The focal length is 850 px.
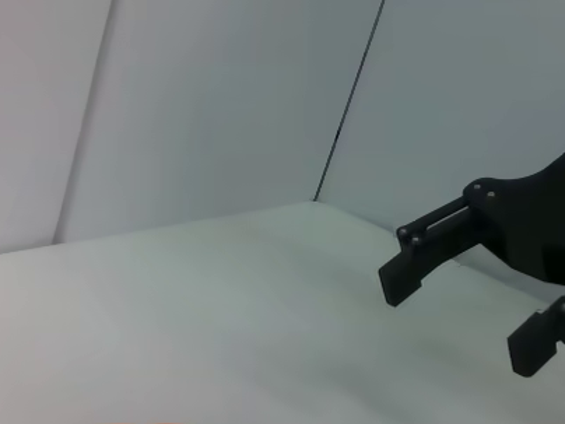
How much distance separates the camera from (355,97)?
912 millimetres

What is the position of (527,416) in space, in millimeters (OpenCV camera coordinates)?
(162, 136, 563)

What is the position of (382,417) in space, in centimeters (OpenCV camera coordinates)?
(5.9, 12.1, 49.9)

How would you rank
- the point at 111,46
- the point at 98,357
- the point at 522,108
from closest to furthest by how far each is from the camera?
the point at 98,357, the point at 111,46, the point at 522,108

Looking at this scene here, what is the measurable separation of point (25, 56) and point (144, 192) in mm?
175

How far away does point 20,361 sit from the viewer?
1.435 ft

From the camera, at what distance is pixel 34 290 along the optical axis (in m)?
0.518

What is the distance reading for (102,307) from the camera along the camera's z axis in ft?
1.716

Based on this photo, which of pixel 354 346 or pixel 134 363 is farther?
pixel 354 346

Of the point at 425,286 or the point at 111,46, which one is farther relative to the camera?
the point at 425,286

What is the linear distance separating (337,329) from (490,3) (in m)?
0.407

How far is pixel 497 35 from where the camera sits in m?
0.841

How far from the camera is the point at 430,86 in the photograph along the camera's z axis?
2.871ft

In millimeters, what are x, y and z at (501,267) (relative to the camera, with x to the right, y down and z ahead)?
(224, 57, 871)

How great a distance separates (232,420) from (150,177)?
0.257 meters

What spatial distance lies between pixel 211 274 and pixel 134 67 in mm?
159

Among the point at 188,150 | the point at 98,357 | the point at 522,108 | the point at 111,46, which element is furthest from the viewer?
the point at 522,108

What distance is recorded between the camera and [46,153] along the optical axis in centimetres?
54.7

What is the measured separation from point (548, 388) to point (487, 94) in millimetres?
337

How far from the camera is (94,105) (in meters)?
0.566

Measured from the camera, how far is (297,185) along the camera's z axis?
874mm

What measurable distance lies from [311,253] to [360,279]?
0.166 feet

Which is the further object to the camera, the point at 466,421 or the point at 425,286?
the point at 425,286
